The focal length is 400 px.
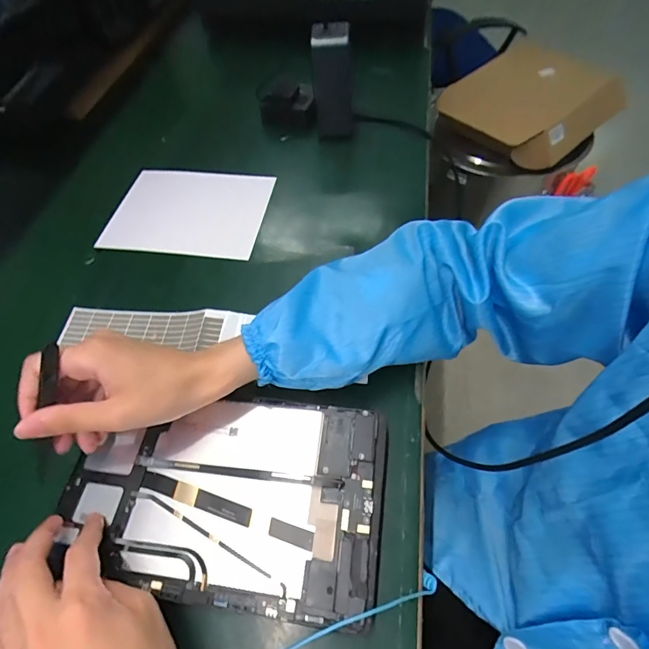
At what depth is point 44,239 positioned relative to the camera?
0.516 m

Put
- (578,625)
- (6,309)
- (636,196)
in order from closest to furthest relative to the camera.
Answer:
(636,196), (578,625), (6,309)

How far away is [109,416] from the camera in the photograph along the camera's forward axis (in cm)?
27.8

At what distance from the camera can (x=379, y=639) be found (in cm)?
27.5

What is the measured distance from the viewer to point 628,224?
0.240 meters

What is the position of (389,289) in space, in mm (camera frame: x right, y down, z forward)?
(54, -29, 334)

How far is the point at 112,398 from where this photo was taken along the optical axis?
0.280 metres

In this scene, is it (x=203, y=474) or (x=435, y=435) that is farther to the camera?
(x=435, y=435)

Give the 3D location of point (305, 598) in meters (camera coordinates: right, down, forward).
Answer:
(-0.013, 0.182, 0.267)

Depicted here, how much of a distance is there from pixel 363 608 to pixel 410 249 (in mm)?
270

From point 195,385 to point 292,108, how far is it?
0.447 meters

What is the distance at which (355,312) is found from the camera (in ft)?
1.103

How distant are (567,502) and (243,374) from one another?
250mm

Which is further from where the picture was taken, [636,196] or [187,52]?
[187,52]

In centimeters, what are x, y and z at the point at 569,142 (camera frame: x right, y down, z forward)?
(56.1, -41.7, 91.9)

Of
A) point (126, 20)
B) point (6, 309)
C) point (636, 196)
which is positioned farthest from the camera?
point (126, 20)

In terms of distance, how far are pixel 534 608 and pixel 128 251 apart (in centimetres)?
54.2

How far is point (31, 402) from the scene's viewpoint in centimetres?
27.4

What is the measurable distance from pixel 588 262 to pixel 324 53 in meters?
0.414

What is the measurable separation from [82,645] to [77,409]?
0.440ft

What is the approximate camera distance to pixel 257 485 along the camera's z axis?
312mm

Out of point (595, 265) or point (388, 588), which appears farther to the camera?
point (388, 588)

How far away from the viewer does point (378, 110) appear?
2.608 feet
